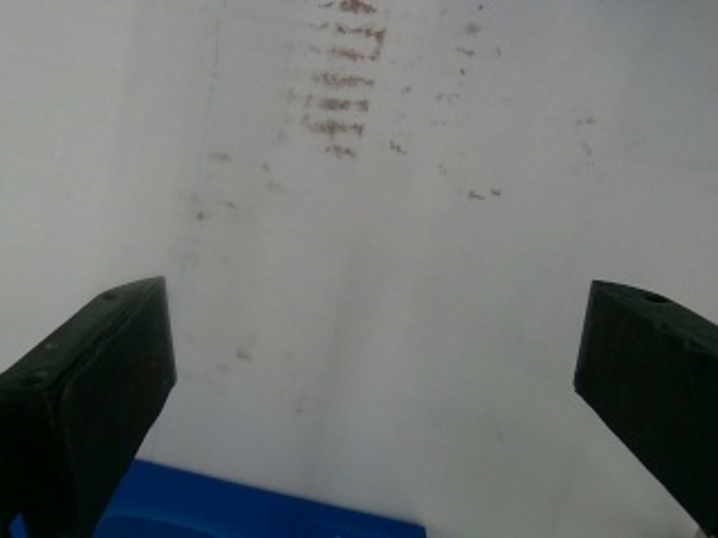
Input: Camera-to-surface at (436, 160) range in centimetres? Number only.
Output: 23.8
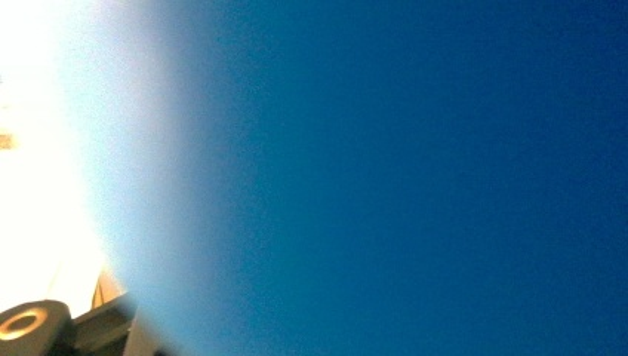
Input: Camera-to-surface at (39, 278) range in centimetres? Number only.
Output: 28.6
